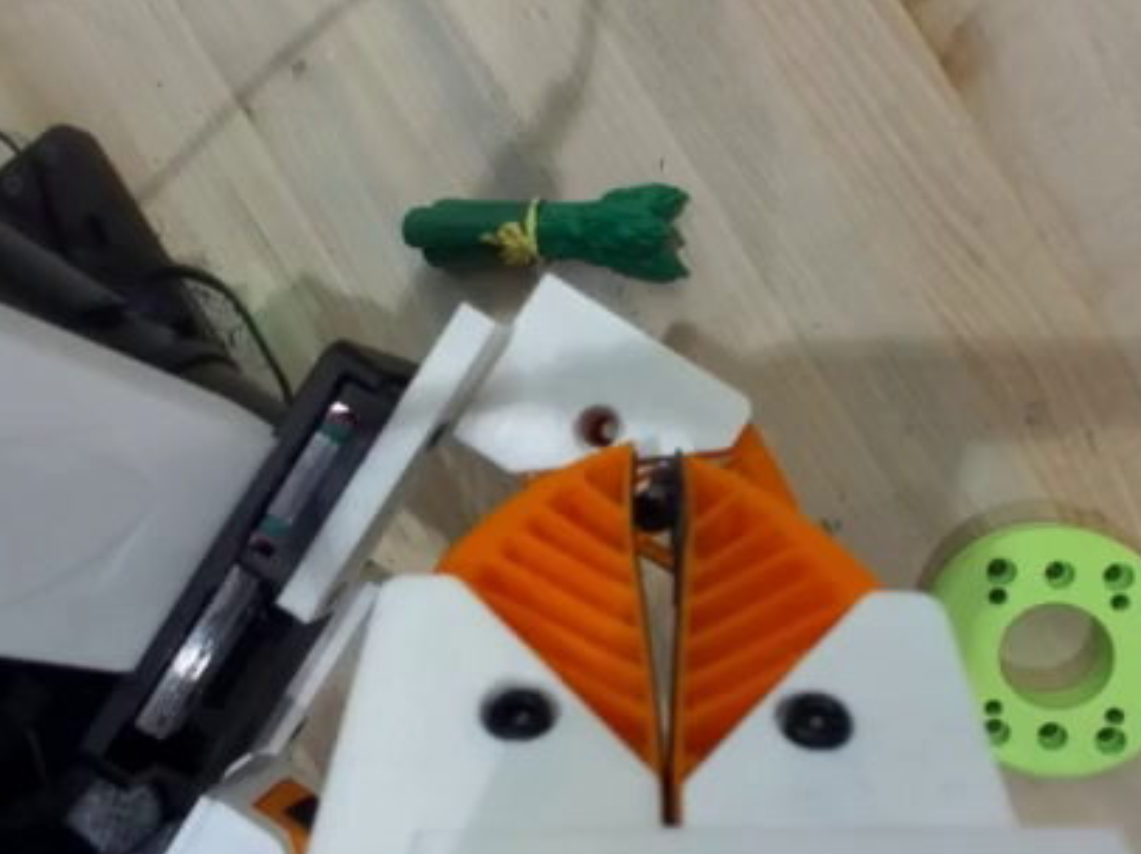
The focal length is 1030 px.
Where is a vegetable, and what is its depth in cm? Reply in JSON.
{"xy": [549, 231], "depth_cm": 36.8}
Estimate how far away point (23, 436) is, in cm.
17.1
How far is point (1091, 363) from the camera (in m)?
0.356
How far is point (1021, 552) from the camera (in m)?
0.348
